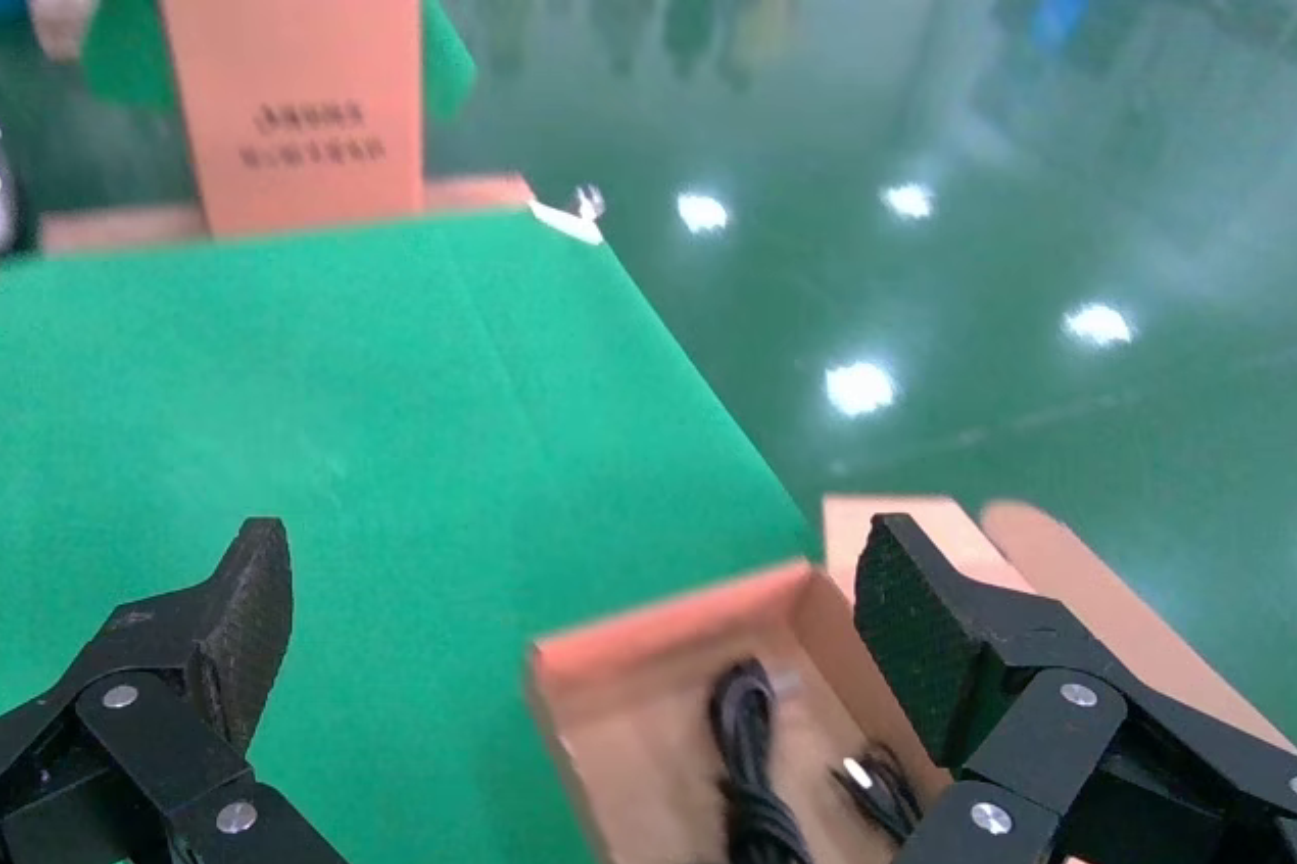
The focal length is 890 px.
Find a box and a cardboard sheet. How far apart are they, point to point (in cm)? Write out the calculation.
Box: at (611, 705), depth ≈ 49.3 cm
Cardboard sheet: at (289, 113), depth ≈ 131.2 cm
Difference across the image ≈ 79.2 cm
Depth difference = 131.2 − 49.3 = 81.9 cm
Total distance = √(difference across the image² + depth difference²) = √(79.2² + 81.9²) = 113.9 cm
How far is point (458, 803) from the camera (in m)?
0.440
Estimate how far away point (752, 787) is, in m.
0.430
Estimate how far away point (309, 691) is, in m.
0.466
